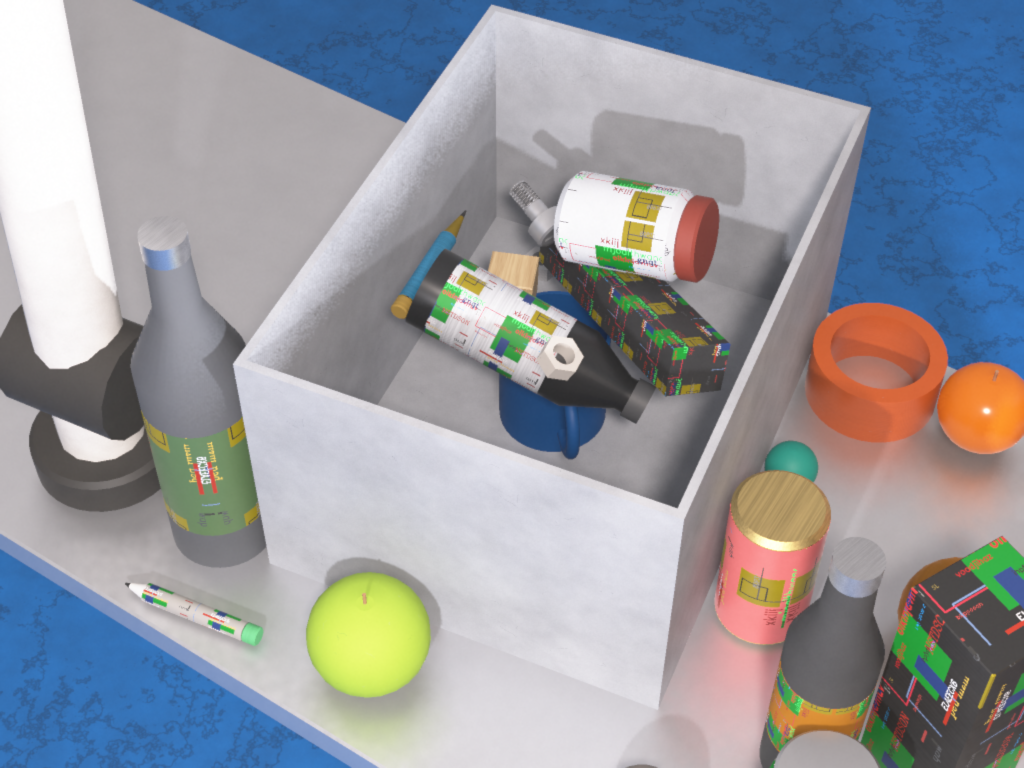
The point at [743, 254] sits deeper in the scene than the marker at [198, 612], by 18.6 cm.
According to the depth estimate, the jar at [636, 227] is 118.4 cm from the camera.
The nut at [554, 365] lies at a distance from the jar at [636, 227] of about 12.0 cm.
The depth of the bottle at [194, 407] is 109.4 cm.
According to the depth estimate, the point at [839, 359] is 136.1 cm from the camera.
